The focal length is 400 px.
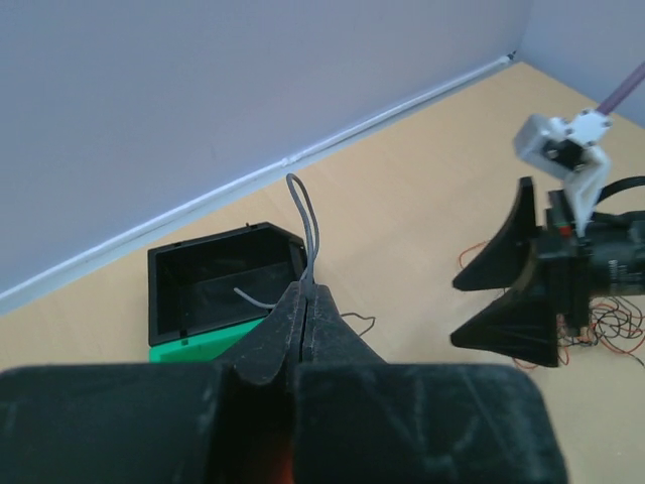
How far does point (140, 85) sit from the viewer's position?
17.18 inches

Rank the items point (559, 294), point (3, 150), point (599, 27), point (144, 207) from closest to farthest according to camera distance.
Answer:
point (559, 294), point (3, 150), point (144, 207), point (599, 27)

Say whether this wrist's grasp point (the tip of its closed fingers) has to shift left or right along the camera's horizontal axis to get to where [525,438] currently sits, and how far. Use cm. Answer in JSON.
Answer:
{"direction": "right", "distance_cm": 2.1}

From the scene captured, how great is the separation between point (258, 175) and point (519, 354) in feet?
1.483

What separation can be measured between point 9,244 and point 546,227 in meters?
0.574

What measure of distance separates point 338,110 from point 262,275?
306 millimetres

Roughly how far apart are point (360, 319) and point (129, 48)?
38.8cm

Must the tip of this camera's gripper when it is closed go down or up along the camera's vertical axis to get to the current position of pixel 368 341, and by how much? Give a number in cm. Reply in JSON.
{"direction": "down", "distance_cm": 9.3}

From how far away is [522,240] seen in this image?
0.341 metres

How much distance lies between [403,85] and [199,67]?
0.373 m

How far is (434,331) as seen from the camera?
465 millimetres

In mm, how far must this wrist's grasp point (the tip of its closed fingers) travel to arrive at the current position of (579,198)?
207

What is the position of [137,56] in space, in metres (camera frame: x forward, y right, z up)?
(0.414, -0.199, 0.202)

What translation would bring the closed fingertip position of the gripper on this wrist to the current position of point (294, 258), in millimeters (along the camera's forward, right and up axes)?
(323, -31, 3)

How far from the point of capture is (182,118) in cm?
49.3

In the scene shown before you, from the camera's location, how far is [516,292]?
10.87 inches

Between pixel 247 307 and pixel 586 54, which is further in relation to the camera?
pixel 586 54

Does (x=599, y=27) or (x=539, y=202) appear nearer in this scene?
(x=539, y=202)

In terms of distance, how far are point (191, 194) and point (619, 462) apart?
0.601 m

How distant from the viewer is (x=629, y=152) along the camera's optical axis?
0.628 metres

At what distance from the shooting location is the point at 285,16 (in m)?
0.477

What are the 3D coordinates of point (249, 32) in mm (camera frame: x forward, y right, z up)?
(466, -90, 256)

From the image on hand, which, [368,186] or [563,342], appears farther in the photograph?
[368,186]

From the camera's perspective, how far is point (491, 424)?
31mm

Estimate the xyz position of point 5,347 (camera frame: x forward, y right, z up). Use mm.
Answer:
(464, -381, -118)

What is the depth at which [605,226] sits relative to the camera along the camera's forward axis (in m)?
0.271

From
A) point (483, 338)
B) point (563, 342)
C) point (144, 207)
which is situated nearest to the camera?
point (483, 338)
